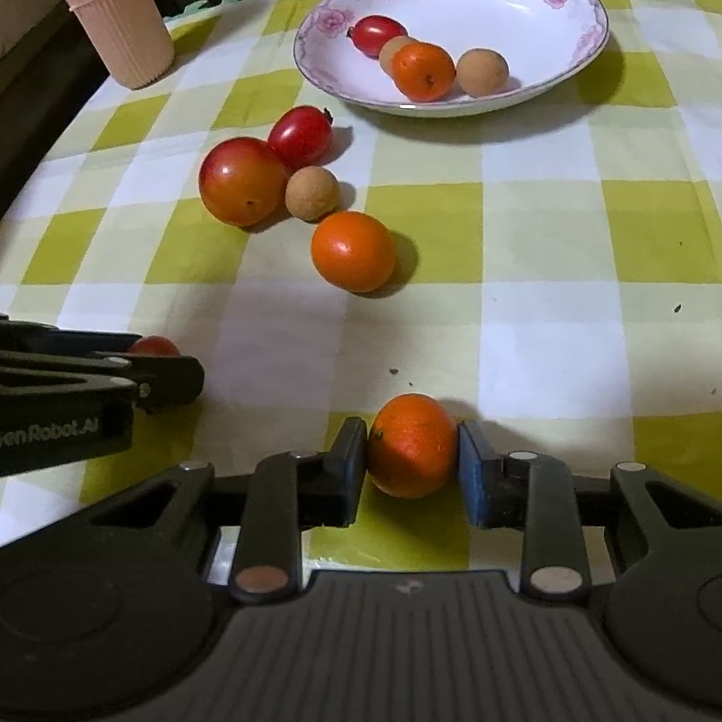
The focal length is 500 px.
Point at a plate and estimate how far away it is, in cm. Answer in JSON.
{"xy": [539, 19], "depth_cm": 27.2}
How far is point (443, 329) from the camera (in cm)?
19.6
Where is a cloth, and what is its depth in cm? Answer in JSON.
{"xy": [674, 262], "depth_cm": 19.2}
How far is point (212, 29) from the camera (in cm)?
35.7
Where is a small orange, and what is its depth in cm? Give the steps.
Location: (412, 431)
Edges: (412, 393), (412, 497)
Span in pixels = 497 − 393 = 104 px
Actual span ≈ 2.9 cm
Depth = focal length × actual span ÷ span in pixels = 500 × 2.9 ÷ 104 = 13.9 cm
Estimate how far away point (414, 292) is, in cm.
20.7
